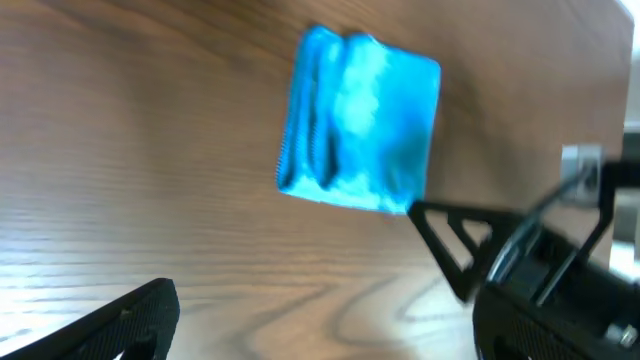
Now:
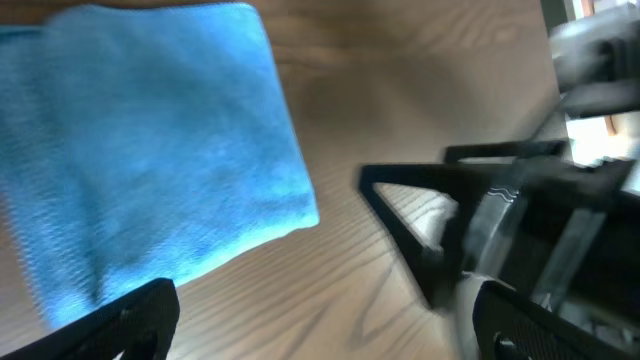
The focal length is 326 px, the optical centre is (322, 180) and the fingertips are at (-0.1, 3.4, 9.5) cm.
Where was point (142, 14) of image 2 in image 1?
[390, 50]
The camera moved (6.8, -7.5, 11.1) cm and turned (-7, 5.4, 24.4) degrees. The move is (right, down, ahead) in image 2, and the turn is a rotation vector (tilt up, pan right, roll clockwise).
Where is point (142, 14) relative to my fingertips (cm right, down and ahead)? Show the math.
Same point in image 1: (390, 50)
Lens distortion: small
Without the rotation = (390, 50) rotated by (7, -5.4, -24.4) degrees = (291, -8)
Parallax in x = 291 − 142 = 149 px
Pixels from centre = 291 − 322 = -31 px
Depth = (focal length × move right − pixels from centre × move ahead) ÷ parallax = (326 × 6.8 − (-31) × 11.1) ÷ 149 = (2216.8 − (-344.1)) ÷ 149 = 2560.9 ÷ 149 = 17.2 cm
Right of the camera ≈ -9.6 cm
Down from the camera ≈ -8.9 cm
Offset = (right, down, depth) − fingertips = (-9.6, -8.9, 17.2) − (-0.1, 3.4, 9.5) = (-9.5, -12.3, 7.7) cm
Between the fingers? no
